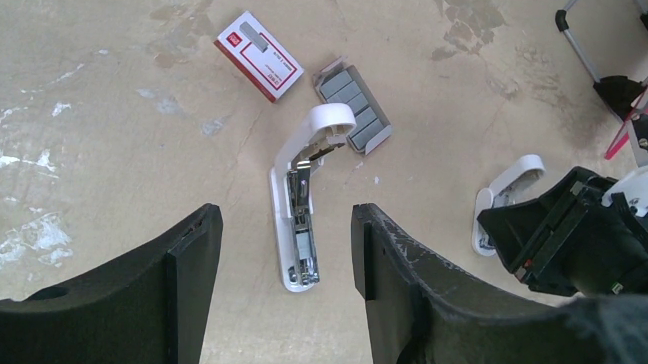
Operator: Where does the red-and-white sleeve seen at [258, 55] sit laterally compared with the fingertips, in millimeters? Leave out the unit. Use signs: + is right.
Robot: -37
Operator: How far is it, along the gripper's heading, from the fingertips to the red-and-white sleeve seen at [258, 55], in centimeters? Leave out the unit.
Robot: 20.4
